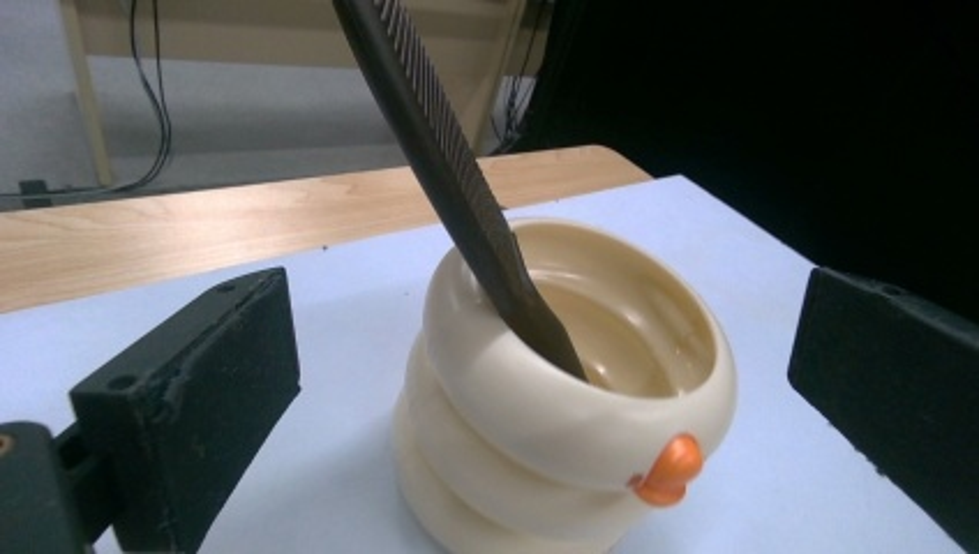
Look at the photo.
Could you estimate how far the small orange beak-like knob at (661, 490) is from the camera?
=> 0.130 metres
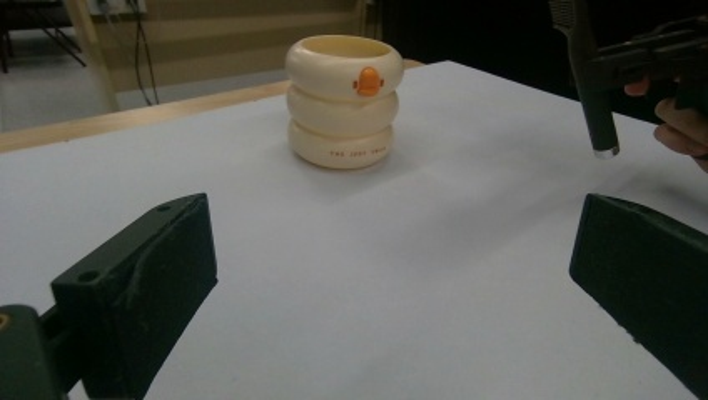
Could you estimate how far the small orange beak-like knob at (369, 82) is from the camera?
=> 0.281 metres
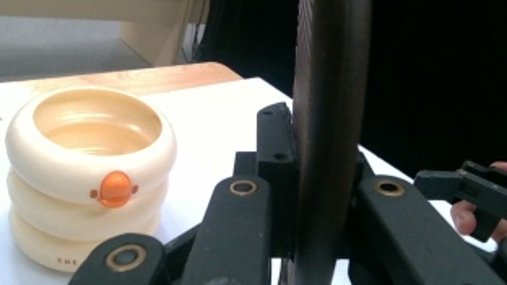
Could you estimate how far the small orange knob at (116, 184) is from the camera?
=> 0.198 metres
